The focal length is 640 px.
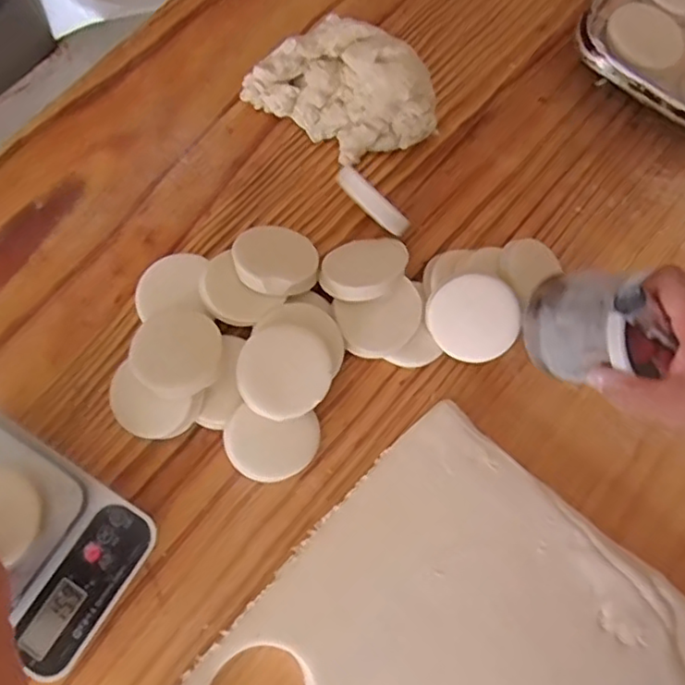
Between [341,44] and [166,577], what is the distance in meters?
0.47

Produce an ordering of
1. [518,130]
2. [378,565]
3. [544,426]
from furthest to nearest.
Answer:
[518,130]
[544,426]
[378,565]

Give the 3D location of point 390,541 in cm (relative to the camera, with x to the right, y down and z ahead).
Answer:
(3.8, 15.7, 50.4)

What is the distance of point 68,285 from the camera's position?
1.792 ft

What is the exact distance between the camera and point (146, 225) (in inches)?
22.13

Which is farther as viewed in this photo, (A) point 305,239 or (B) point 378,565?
(A) point 305,239

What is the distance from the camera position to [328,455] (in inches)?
20.77

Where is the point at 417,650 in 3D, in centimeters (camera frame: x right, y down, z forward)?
(5.6, 23.2, 48.3)

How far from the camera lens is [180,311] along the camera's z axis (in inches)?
20.41

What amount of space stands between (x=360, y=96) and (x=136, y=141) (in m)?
0.21

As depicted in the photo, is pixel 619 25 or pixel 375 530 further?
pixel 619 25

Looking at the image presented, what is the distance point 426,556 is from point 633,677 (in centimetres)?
17.5

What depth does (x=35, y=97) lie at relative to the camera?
1.33 meters

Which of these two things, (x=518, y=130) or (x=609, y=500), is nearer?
(x=609, y=500)

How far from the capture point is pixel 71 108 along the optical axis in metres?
0.57

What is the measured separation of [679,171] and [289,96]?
1.220 feet

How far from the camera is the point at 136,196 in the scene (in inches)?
22.51

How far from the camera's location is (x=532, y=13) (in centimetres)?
62.7

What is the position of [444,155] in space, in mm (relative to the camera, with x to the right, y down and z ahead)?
(95, -175, 597)

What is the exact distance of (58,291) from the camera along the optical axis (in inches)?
21.45

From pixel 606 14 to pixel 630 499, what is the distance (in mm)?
439

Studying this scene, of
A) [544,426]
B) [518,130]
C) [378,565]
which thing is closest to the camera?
[378,565]

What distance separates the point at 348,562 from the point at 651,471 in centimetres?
26.1
